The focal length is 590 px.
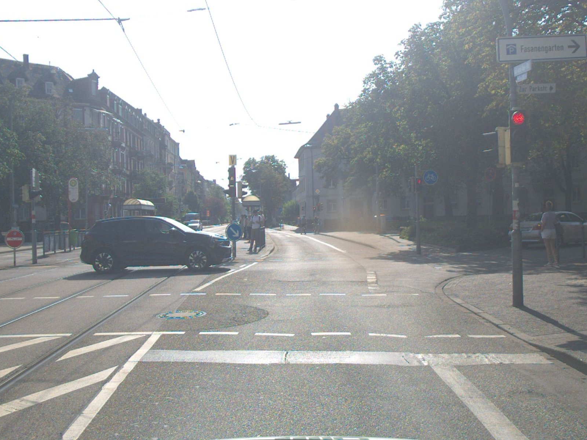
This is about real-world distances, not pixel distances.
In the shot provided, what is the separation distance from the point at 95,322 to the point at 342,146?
69309 millimetres

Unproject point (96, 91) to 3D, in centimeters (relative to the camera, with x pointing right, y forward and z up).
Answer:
(-2490, 7460, 1543)

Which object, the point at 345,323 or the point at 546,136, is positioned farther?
the point at 546,136

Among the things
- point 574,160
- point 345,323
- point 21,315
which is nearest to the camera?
point 345,323

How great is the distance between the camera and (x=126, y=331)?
7993 millimetres

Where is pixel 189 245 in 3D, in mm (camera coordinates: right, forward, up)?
(-3025, 17252, -723)

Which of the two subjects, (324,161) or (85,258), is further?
(324,161)

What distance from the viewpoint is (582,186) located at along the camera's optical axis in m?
55.3

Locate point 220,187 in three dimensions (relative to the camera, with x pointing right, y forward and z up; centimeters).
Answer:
(-276, 2243, 117)

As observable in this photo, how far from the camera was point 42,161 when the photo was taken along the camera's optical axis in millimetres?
47621

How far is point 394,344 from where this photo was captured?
6907 millimetres

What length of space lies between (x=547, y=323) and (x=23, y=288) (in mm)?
11311

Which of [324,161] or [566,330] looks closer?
[566,330]

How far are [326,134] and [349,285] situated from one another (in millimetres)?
60867

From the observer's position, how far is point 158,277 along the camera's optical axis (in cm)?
1547

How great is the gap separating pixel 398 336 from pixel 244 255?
15.9 m

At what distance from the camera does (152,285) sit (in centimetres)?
1364

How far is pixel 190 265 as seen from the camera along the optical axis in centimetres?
1715

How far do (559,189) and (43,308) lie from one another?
56451 mm

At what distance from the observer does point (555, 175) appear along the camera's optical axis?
52.2 metres

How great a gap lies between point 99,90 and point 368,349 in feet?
261

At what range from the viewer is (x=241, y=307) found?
32.5ft

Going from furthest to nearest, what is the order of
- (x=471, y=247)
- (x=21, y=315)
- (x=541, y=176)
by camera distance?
(x=541, y=176), (x=471, y=247), (x=21, y=315)
